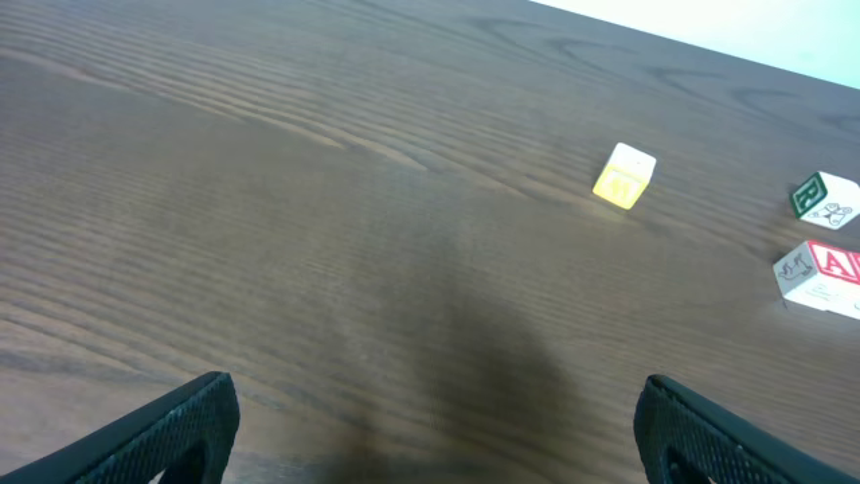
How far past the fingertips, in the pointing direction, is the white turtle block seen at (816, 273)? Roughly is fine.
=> 17 cm
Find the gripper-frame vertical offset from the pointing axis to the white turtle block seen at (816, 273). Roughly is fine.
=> Down by 6 cm
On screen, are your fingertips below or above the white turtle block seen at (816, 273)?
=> Below
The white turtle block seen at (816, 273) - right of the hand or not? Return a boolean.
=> True
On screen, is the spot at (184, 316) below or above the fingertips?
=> Above
